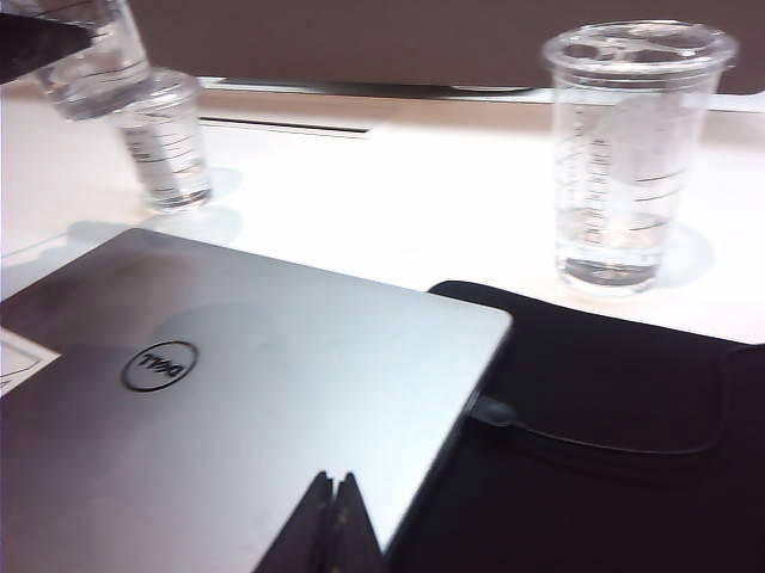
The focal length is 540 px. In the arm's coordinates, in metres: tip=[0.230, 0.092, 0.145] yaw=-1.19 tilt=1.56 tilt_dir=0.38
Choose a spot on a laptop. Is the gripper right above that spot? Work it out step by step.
Laptop: at (240, 395)
Spot straight below the gripper: below the picture
Gap right in the picture ≈ -0.075 m
Gap up in the picture ≈ 0.139 m
Picture right, in the arm's axes = (cos(yaw), sin(yaw)) = (cos(-1.19), sin(-1.19)) = (0.372, -0.928)
Picture up, in the arm's axes = (-sin(yaw), cos(yaw)) = (0.928, 0.372)
Move = gap right * picture right + gap up * picture up = -0.075 * (0.372, -0.928) + 0.139 * (0.928, 0.372) = (0.101, 0.121) m
New position = tip + move = (0.230, 0.092) + (0.101, 0.121) = (0.331, 0.213) m
Length of the move = sqrt(0.101^2 + 0.121^2) = 0.158 m
Lined up (within 0.02 m)? 0.158 >= 0.02, so no
